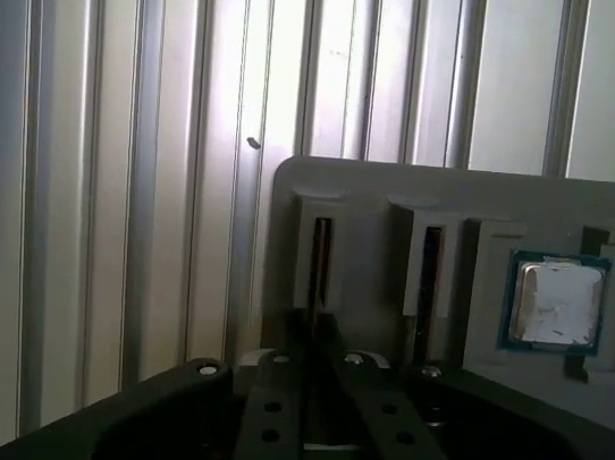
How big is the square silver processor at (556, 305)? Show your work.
True size ≈ 3.2 cm
Opposite edges: (550, 346), (564, 259)
Apparent size = sqrt((564 - 550)^2 + (346 - 259)^2) = 88 px
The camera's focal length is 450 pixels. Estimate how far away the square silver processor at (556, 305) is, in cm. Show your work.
Distance from the camera = focal length * true size / apparent size = 450 * 3.2 / 88 = 16.4 cm
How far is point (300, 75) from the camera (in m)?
0.167
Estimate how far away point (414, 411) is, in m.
0.089
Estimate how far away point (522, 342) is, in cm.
16.3
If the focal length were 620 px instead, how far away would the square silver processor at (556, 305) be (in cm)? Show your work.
Distance from the camera = focal length * true size / apparent size = 620 * 3.2 / 88 = 22.5 cm
